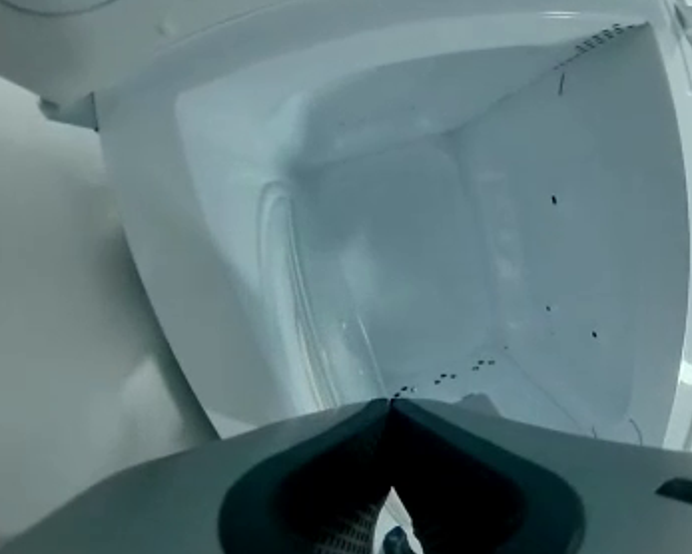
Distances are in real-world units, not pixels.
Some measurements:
- the spot at pixel (x=148, y=311) distance from the spot at pixel (x=208, y=238): 1.8 in
- lens-to-spot at pixel (x=208, y=238) distance: 3.5 in
- the spot at pixel (x=232, y=389)–the spot at pixel (x=208, y=240) distance: 2.0 in
- the spot at pixel (x=208, y=240) range from camera: 3.5 in
- the spot at pixel (x=148, y=311) camera distance: 4.2 in
